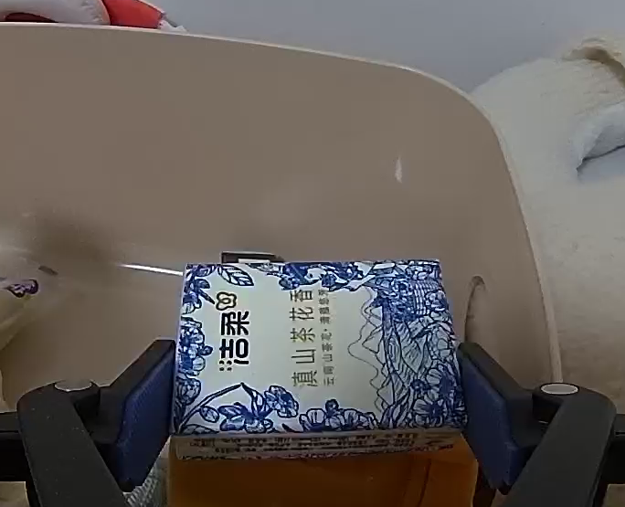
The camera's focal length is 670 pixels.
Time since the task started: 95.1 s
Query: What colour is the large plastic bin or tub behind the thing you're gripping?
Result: The large plastic tub is beige.
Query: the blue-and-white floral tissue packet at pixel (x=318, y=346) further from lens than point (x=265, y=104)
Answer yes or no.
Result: No
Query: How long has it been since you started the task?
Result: It has been 95.1 seconds since I started the task.
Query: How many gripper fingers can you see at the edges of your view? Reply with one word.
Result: Two
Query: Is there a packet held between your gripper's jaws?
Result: Yes, there is a packet between my gripper's jaws.
